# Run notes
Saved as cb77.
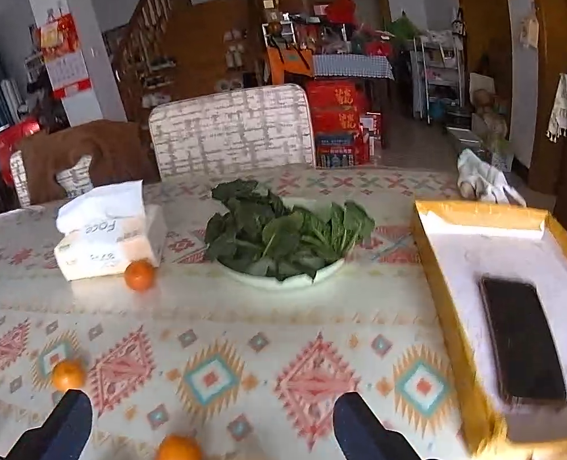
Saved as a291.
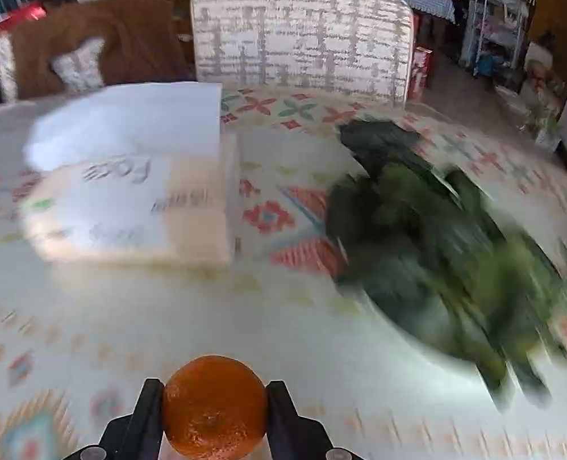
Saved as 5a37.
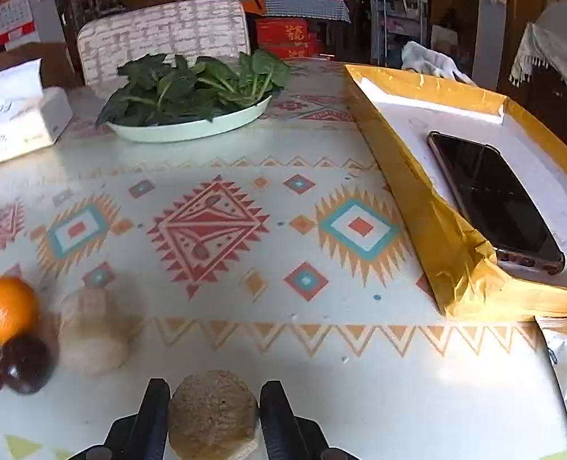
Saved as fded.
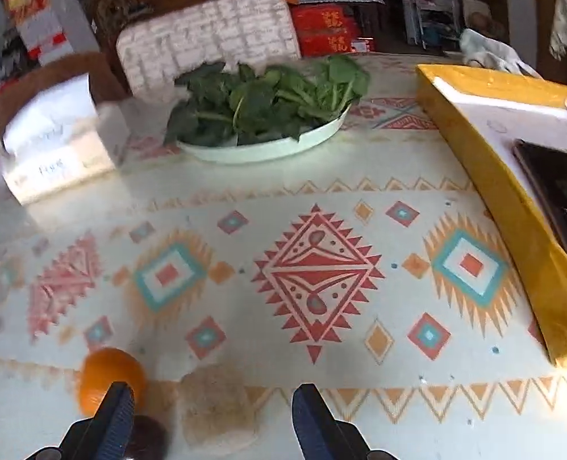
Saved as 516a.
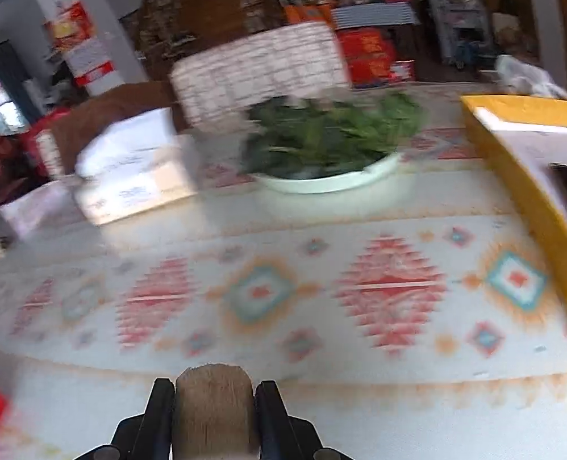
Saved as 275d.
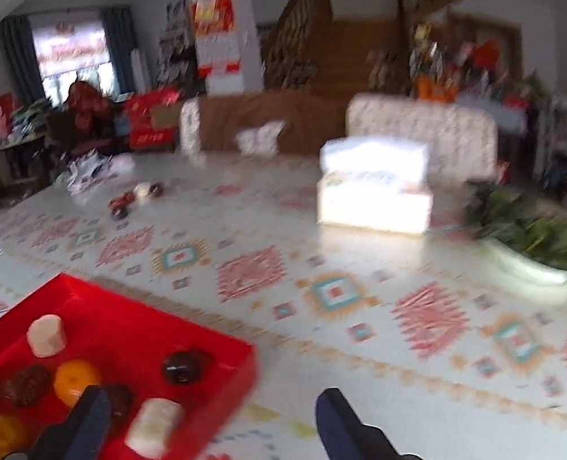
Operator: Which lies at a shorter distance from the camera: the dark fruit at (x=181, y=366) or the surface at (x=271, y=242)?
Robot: The dark fruit at (x=181, y=366).
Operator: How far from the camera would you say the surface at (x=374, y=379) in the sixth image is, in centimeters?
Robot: About 23.0 centimetres.
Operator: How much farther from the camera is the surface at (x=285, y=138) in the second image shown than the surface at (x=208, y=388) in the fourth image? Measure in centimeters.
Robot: 21.7 centimetres.
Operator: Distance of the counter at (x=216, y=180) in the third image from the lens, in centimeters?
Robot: About 24.8 centimetres.
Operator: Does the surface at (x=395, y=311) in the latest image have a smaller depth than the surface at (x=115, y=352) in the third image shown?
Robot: Nope.
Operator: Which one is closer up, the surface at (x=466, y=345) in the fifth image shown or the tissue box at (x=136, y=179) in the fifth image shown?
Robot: The surface at (x=466, y=345) in the fifth image shown.
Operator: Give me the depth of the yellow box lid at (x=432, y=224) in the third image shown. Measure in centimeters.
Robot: About 16.9 centimetres.
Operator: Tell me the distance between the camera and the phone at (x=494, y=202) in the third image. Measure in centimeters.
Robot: About 22.1 centimetres.
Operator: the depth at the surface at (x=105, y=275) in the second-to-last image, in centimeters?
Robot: About 32.0 centimetres.
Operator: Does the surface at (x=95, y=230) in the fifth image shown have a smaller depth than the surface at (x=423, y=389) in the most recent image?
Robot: Nope.
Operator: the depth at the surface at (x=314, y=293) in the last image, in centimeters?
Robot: About 32.4 centimetres.
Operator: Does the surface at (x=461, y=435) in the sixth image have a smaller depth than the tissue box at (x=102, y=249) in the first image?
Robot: Yep.
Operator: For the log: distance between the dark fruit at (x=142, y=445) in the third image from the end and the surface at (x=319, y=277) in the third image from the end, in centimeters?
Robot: About 12.3 centimetres.
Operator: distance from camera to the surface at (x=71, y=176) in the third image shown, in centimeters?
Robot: About 26.7 centimetres.
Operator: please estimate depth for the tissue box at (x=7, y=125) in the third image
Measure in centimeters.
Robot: About 28.8 centimetres.
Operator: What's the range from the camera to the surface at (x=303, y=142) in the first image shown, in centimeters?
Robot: About 88.3 centimetres.
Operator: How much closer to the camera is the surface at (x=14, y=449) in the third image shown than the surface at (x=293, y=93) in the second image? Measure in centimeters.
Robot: 32.4 centimetres.
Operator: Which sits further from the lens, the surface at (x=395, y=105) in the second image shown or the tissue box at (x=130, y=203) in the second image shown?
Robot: The surface at (x=395, y=105) in the second image shown.
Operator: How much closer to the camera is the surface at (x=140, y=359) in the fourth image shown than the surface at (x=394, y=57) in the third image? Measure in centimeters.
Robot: 316.9 centimetres.
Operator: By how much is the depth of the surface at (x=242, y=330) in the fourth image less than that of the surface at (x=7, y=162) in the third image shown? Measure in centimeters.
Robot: 14.3 centimetres.
